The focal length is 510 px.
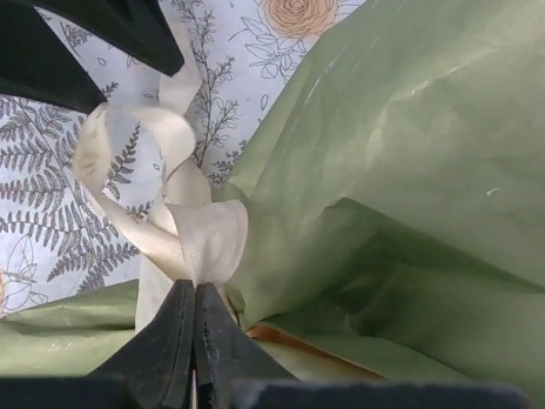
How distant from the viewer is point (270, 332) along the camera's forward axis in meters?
0.193

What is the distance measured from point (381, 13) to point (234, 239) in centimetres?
9.1

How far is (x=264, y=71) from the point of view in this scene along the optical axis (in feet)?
0.912

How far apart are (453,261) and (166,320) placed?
104mm

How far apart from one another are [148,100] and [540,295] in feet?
0.666

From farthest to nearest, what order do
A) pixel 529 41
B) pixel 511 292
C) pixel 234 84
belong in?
pixel 234 84, pixel 511 292, pixel 529 41

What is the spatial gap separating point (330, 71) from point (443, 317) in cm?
9.5

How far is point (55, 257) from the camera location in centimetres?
25.2

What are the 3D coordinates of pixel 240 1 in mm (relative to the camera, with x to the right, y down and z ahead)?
(-19, -113, 290)

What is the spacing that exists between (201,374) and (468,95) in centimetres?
11.3

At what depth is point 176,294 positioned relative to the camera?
126 millimetres

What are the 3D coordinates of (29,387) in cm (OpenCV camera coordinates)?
(-1.6, 1.2, 3.1)

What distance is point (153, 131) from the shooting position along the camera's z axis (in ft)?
0.867

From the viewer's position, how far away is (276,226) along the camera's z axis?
17.6 cm

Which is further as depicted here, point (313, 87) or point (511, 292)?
point (313, 87)

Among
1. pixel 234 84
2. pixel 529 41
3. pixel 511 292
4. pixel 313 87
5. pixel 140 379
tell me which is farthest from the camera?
pixel 234 84

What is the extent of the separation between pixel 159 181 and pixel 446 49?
0.156 meters

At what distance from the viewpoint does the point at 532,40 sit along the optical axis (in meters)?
0.148

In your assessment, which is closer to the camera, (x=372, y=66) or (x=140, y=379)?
(x=140, y=379)

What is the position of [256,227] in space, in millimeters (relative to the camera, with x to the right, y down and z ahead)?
(-6, 8, 181)

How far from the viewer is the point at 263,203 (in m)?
0.183

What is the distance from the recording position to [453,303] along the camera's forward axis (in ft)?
0.591
